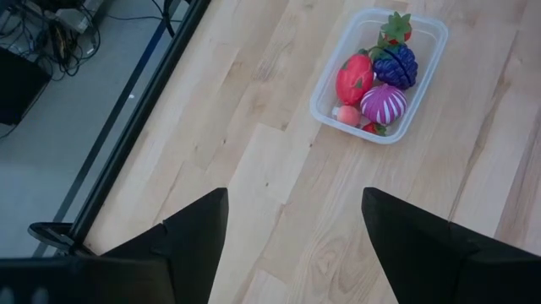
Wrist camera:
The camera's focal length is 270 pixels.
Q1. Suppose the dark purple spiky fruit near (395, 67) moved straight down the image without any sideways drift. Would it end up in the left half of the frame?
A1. no

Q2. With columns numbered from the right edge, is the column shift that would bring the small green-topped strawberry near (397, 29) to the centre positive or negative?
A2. positive

